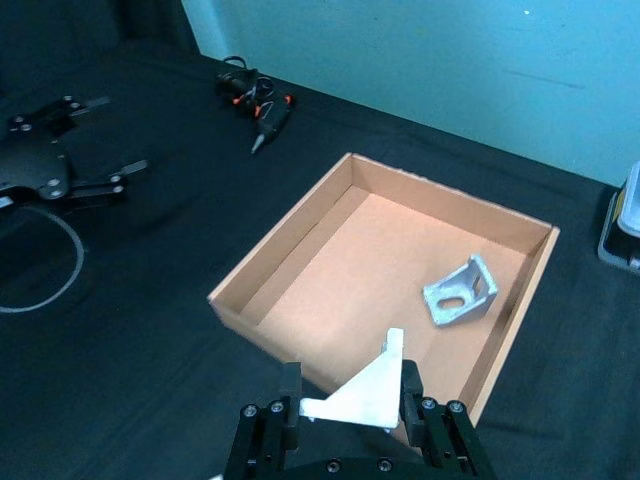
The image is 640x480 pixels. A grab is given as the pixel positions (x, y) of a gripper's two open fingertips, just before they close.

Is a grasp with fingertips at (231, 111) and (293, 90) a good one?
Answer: Yes

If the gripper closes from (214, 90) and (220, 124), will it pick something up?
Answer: No

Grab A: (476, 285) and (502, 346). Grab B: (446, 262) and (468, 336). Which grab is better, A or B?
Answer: B

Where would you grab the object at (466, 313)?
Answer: [[444, 269], [474, 329]]

